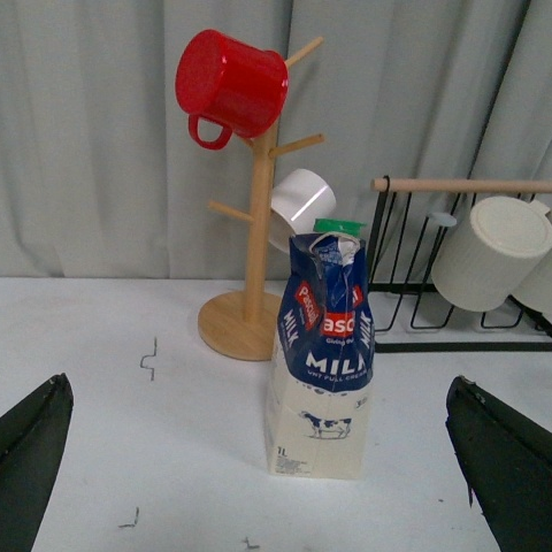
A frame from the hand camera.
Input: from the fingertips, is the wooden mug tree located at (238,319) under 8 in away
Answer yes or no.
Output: no
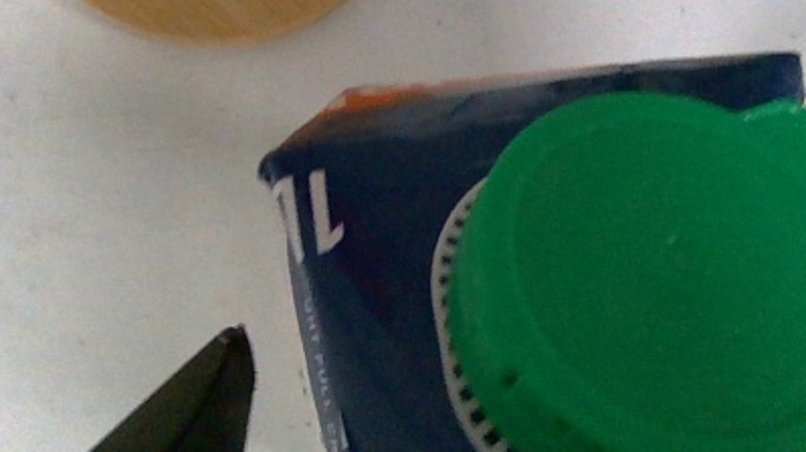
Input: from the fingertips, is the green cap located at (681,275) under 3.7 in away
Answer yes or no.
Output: yes
